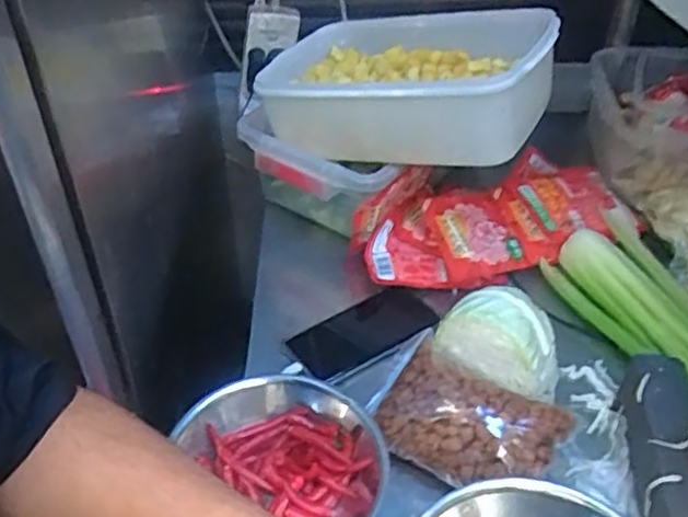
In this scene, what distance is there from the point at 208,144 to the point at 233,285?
0.808ft

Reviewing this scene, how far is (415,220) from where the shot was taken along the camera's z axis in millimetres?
879

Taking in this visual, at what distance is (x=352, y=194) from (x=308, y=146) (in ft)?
0.278

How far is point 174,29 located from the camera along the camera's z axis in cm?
107.6

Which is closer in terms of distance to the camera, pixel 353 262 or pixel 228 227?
pixel 353 262

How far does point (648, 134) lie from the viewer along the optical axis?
0.958m

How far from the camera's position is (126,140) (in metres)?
1.044

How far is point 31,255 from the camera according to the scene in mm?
427

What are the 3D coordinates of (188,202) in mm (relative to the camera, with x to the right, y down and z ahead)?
(-252, -92, 1135)

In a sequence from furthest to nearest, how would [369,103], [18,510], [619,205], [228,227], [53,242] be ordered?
1. [228,227]
2. [619,205]
3. [369,103]
4. [53,242]
5. [18,510]

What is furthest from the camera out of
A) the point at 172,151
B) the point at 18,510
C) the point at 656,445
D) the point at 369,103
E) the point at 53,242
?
the point at 172,151

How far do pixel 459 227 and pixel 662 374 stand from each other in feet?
0.943

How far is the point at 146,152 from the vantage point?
1.061 metres

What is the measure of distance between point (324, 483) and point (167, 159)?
2.106 feet

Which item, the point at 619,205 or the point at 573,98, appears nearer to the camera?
the point at 619,205

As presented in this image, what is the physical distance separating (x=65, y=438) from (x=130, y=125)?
2.474 ft

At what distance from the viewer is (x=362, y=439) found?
63.6 centimetres

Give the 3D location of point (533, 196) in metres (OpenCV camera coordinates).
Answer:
(0.235, -0.077, 0.898)

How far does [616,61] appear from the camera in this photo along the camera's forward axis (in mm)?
1161

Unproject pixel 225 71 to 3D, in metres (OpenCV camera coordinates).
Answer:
(-0.190, -0.299, 1.125)

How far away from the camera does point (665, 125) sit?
0.966 metres

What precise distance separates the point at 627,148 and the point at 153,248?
0.707 metres

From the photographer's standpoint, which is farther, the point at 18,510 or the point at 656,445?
the point at 656,445
